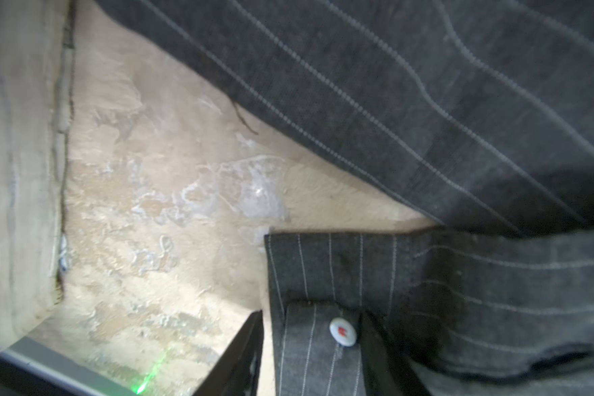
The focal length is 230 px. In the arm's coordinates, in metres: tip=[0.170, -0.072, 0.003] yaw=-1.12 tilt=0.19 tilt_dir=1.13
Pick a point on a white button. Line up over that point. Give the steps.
White button: at (343, 331)
Where the gripper would land: (310, 327)
Gap right in the picture ≈ 0.014 m
Gap up in the picture ≈ 0.006 m
Picture right, in the arm's axes = (cos(yaw), sin(yaw)) = (cos(-1.12), sin(-1.12)) = (0.436, -0.900)
Picture up, in the arm's axes = (-sin(yaw), cos(yaw)) = (0.900, 0.436)
Move = gap right * picture right + gap up * picture up = 0.014 * (0.436, -0.900) + 0.006 * (0.900, 0.436) = (0.012, -0.010) m
Goal = tip + move = (0.170, -0.072) + (0.012, -0.010) = (0.182, -0.082) m
Length of the move = sqrt(0.012^2 + (-0.010)^2) = 0.016 m
Lined up before moving (within 0.02 m)? 0.016 < 0.02, so yes
